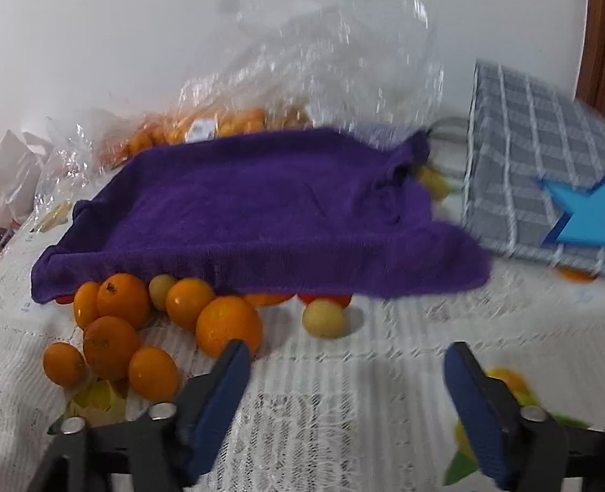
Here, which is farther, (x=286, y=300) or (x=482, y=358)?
(x=286, y=300)

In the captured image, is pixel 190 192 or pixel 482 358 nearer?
pixel 482 358

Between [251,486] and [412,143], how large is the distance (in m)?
0.314

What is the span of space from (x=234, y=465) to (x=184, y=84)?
53.4 centimetres

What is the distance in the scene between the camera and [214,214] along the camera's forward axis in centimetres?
30.8

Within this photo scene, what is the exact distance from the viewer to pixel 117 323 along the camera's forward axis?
0.606 ft

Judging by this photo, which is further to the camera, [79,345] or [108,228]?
[108,228]

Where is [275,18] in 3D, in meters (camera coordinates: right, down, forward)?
(-0.053, -0.347, 0.422)

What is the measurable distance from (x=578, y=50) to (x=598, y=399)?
0.582 meters

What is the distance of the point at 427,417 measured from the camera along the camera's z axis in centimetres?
14.6

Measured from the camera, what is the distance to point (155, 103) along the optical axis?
1.749ft

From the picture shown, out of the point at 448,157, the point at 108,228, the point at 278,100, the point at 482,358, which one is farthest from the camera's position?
the point at 278,100

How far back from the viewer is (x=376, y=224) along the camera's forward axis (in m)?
0.264

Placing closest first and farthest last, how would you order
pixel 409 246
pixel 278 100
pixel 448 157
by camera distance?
1. pixel 409 246
2. pixel 448 157
3. pixel 278 100

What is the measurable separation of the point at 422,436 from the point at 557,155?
323 millimetres

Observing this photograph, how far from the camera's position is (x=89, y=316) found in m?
0.208

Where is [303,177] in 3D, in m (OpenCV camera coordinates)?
(0.000, -0.070, 0.338)

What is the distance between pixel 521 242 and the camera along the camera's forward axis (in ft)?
0.668

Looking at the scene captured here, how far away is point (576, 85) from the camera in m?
0.396

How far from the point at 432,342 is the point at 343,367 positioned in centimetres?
5.5

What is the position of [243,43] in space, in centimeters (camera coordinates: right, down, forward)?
(-10.1, -31.2, 44.2)

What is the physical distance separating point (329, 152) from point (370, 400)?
0.277 metres

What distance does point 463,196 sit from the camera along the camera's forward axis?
10.46 inches
